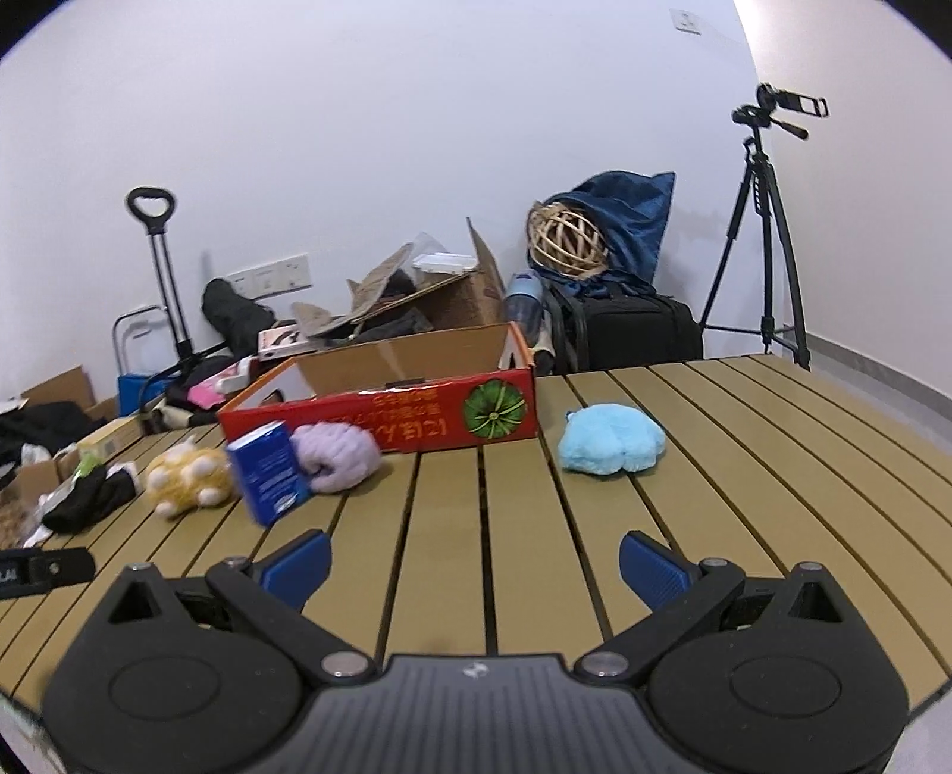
- Which side of the yellow-and-white plush toy, left or right as the camera sees it, would you poke so that it slides farther from the fluffy light blue plush?
- Right.
- Panning a tight window horizontally from the yellow-and-white plush toy toward the fluffy light blue plush: is that a pan to the right or left?
- Right.
